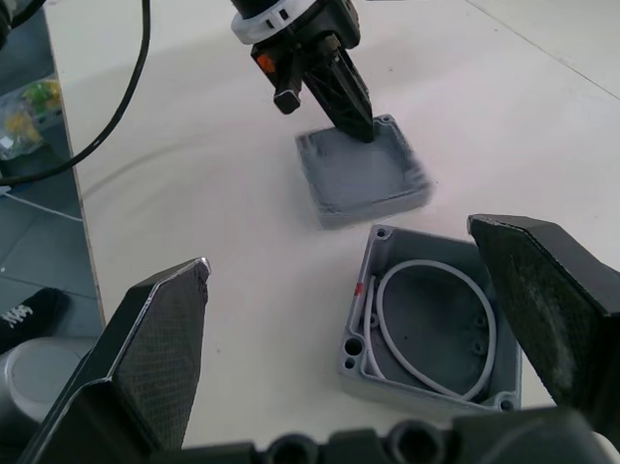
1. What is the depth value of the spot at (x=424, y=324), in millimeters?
200 mm.
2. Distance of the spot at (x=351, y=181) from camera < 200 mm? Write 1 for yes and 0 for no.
0
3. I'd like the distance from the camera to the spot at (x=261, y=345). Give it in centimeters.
Around 20.2 cm.
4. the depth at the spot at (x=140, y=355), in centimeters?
Roughly 6.6 cm.
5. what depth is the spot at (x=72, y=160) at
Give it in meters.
Somewhere near 0.266 m.
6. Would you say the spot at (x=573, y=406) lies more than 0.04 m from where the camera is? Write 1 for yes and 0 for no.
1
